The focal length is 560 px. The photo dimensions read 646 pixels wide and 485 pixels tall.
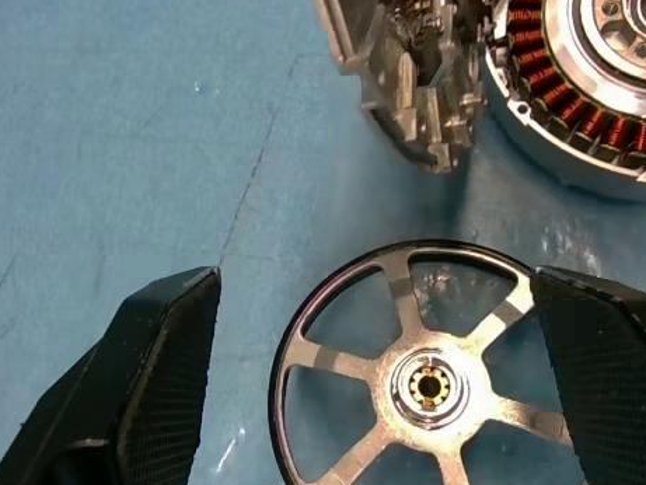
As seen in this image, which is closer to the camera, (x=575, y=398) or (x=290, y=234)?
(x=575, y=398)

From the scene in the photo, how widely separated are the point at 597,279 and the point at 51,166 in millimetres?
190

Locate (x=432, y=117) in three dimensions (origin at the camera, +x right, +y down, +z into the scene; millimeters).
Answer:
(21, -24, 104)

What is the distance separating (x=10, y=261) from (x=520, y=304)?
0.583 ft

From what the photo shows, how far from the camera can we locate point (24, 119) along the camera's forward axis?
0.213 metres

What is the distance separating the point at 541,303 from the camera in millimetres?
103

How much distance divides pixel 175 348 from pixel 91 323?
0.127 metres

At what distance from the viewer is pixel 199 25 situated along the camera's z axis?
201mm

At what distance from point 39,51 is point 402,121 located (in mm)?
189

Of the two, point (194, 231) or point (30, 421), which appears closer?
point (30, 421)

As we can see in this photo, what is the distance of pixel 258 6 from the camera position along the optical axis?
19.6cm

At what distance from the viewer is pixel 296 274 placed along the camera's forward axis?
0.581 ft

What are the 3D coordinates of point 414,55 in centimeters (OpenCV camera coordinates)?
(1.7, -3.5, 10.4)

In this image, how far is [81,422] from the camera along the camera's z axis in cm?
6.1

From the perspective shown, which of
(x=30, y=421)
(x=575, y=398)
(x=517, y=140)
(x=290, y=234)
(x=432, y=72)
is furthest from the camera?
(x=290, y=234)

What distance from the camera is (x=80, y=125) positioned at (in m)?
0.206

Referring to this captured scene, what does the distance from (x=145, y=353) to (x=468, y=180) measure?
12.4 cm

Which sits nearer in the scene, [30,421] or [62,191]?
[30,421]

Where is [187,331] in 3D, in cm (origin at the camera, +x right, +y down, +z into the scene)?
(-2.1, 1.4, 8.5)

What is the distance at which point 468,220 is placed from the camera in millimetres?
168

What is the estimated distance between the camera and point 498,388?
0.158 metres

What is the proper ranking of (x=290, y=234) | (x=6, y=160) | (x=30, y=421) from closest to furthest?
(x=30, y=421) < (x=290, y=234) < (x=6, y=160)
